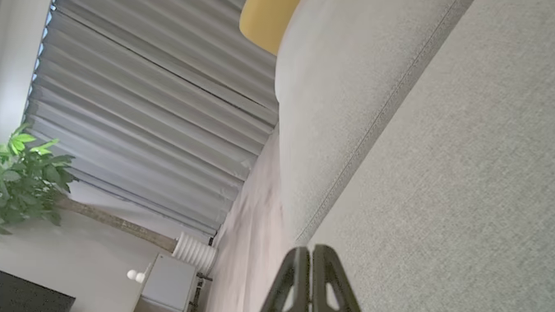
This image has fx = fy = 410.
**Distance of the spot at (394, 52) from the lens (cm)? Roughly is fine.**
It's 59 centimeters away.

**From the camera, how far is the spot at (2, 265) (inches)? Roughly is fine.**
Close to 111 inches.

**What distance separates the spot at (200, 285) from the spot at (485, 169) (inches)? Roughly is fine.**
roughly 139 inches

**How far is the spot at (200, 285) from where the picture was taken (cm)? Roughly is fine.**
Roughly 348 centimeters from the viewpoint.

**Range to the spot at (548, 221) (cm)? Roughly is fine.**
Its depth is about 17 centimeters.

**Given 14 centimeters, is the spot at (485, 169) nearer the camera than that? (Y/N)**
N

